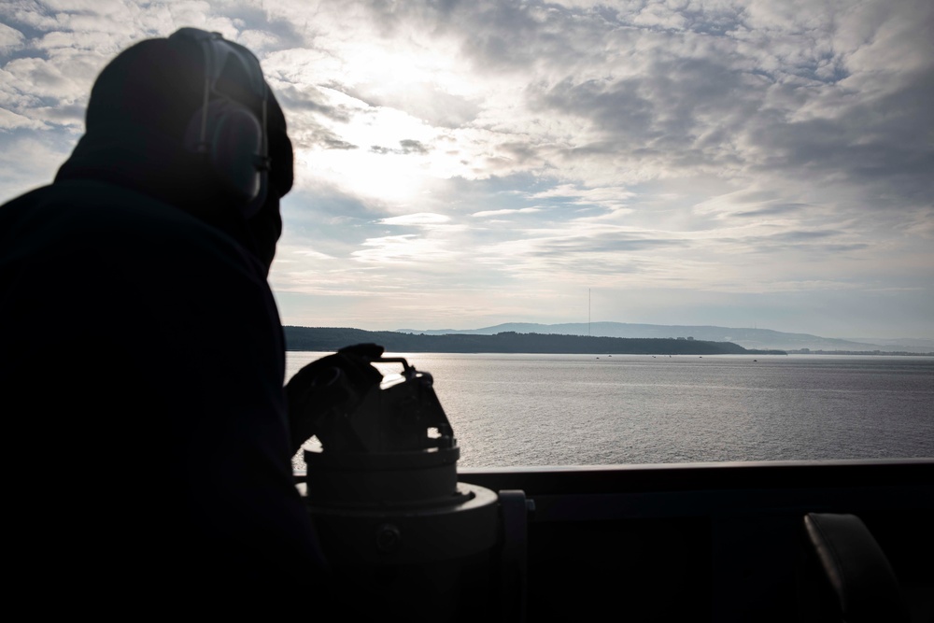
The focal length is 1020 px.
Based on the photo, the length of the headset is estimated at 18.4 centimetres.
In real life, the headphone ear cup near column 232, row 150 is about 11.3 centimetres long.
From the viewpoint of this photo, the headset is 99.6 centimetres away.
